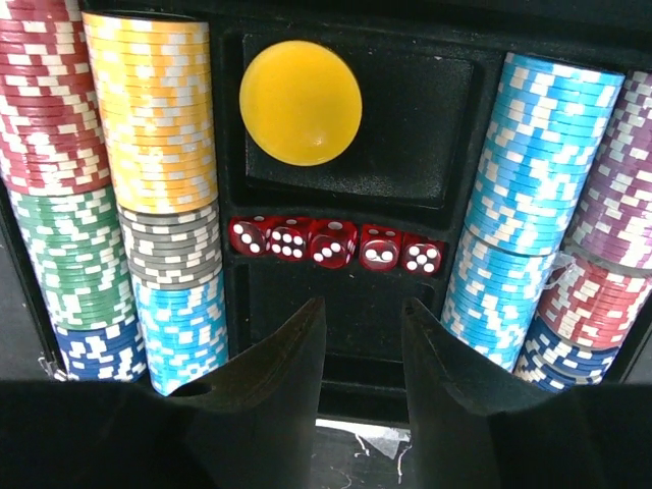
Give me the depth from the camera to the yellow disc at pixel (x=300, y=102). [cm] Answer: 17.8
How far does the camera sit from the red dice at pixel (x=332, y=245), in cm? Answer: 19.3
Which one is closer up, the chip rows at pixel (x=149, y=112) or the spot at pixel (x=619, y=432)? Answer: spot at pixel (x=619, y=432)
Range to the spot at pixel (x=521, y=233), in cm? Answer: 15.8
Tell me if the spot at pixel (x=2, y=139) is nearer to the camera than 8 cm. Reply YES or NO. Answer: NO.
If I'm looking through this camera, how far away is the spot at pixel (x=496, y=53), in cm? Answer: 14.7
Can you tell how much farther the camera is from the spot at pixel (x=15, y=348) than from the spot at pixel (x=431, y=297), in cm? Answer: 8.2
